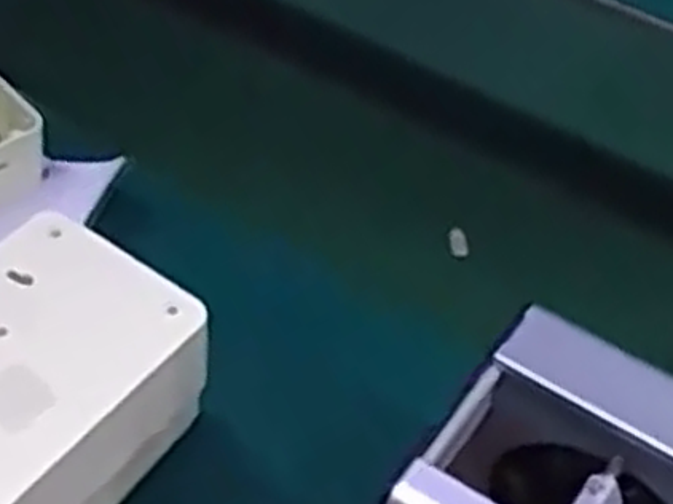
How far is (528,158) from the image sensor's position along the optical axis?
0.868 meters

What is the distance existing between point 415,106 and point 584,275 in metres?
0.182

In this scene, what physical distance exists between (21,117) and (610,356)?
0.374 metres

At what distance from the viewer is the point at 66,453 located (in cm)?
43.6

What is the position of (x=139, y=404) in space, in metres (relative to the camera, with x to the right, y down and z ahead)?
(-0.083, 0.064, 0.465)

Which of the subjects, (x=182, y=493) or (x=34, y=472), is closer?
(x=34, y=472)

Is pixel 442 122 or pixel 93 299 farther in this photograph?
pixel 442 122

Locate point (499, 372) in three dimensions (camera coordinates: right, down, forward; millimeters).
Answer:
(65, 48, 456)

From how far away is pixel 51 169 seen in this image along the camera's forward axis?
69.2 cm

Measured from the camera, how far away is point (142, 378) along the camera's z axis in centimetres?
45.9

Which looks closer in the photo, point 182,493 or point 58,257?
point 58,257

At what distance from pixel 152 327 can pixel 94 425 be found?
0.173 feet

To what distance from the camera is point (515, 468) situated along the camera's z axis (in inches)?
19.43

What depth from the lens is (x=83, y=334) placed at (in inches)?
18.50

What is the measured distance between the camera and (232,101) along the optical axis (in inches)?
36.20

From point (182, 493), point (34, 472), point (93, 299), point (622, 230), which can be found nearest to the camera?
point (34, 472)

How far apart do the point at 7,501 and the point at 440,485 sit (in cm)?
16.4

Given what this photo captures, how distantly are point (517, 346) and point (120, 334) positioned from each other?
0.164 meters

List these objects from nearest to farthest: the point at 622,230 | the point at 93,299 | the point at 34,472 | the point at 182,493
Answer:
1. the point at 34,472
2. the point at 93,299
3. the point at 182,493
4. the point at 622,230

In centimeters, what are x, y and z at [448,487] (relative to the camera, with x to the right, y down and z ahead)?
(4.0, 8.5, 40.8)

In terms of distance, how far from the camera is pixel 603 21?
114.5cm

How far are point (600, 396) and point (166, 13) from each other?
1.774 feet

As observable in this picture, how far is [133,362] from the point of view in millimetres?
457
